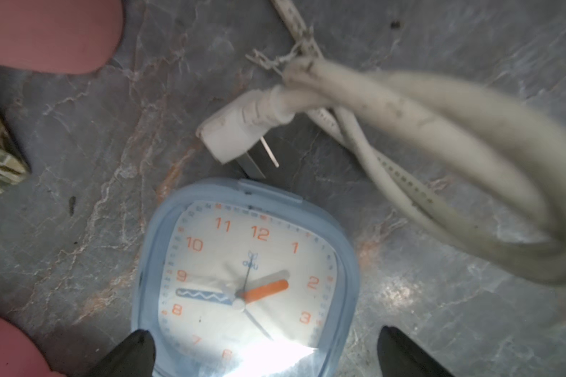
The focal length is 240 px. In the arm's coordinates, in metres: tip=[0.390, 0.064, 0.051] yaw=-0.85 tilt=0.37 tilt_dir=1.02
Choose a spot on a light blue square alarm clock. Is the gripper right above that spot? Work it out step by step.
Light blue square alarm clock: at (248, 287)
Spot straight below the gripper: (270, 323)
Offset right in the picture: about -0.010 m
Offset up in the picture: about 0.016 m
Picture right, in the arm's axes = (cos(yaw), sin(yaw)) = (cos(-0.85), sin(-0.85)) = (0.660, -0.751)
Picture up, in the arm's axes = (-sin(yaw), cos(yaw)) = (0.751, 0.660)
Move = offset right * picture right + offset up * picture up = -0.010 * (0.660, -0.751) + 0.016 * (0.751, 0.660) = (0.005, 0.018) m
Goal = tip + move = (0.390, 0.064) + (0.005, 0.018) = (0.395, 0.082) m
Distance to move = sqrt(0.005^2 + 0.018^2) = 0.019 m
Lined up (within 0.02 m)? 0.019 < 0.02, so yes
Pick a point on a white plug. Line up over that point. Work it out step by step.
White plug: at (231, 131)
Spot straight below the gripper: (270, 323)
Offset right in the picture: about -0.014 m
Offset up in the picture: about 0.076 m
Picture right, in the arm's axes = (cos(yaw), sin(yaw)) = (cos(-0.85), sin(-0.85)) = (0.660, -0.751)
Picture up, in the arm's axes = (-sin(yaw), cos(yaw)) = (0.751, 0.660)
Move = offset right * picture right + offset up * picture up = -0.014 * (0.660, -0.751) + 0.076 * (0.751, 0.660) = (0.048, 0.061) m
Goal = tip + move = (0.390, 0.064) + (0.048, 0.061) = (0.438, 0.125) m
Distance to move = sqrt(0.048^2 + 0.061^2) = 0.078 m
Lined up before the move (within 0.02 m)? 0.078 >= 0.02, so no
